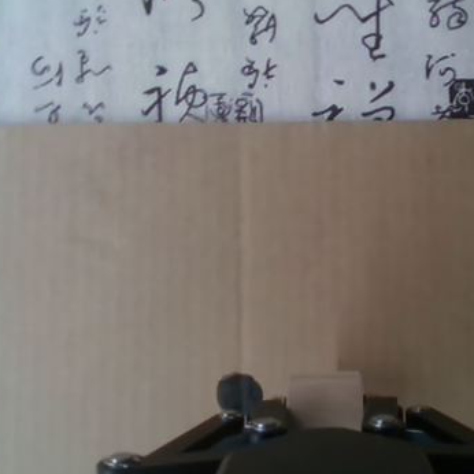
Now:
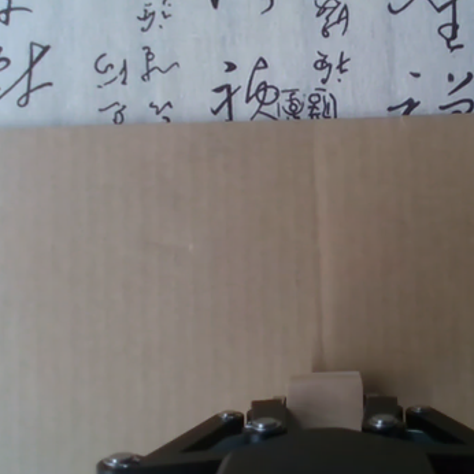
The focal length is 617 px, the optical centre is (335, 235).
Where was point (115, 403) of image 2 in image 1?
[41, 391]
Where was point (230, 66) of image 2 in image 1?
[161, 70]
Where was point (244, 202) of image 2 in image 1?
[170, 201]
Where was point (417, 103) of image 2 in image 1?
[340, 109]
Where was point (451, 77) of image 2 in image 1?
[373, 85]
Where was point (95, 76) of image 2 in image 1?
[32, 77]
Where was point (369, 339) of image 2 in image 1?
[285, 335]
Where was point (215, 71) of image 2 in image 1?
[147, 75]
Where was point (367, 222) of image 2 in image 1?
[288, 223]
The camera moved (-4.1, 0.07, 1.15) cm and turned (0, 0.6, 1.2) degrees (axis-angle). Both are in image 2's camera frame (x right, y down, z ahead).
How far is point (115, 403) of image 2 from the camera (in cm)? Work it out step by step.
Same point in image 1: (41, 391)
Lens distortion: small
Without the rotation = (41, 391) rotated by (0, -0.6, -1.2) degrees = (36, 398)
Shift in x = 36 − 115 = -79 px
Pixels from centre = 36 − 335 = -299 px
Depth = (focal length × move right − pixels from centre × move ahead) / shift = (617 × (-4.1) − (-299) × 1.15) / (-79) = (-2529.7 − (-343.85)) / (-79) = -2185.85 / (-79) = 27.7 cm
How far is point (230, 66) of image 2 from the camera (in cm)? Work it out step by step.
Same point in image 1: (161, 70)
Lens distortion: small
Without the rotation = (161, 70) rotated by (0, -0.6, -1.2) degrees = (151, 73)
Shift in x = 151 − 230 = -79 px
Pixels from centre = 151 − 335 = -184 px
Depth = (focal length × move right − pixels from centre × move ahead) / shift = (617 × (-4.1) − (-184) × 1.15) / (-79) = (-2529.7 − (-211.6)) / (-79) = -2318.1 / (-79) = 29.3 cm
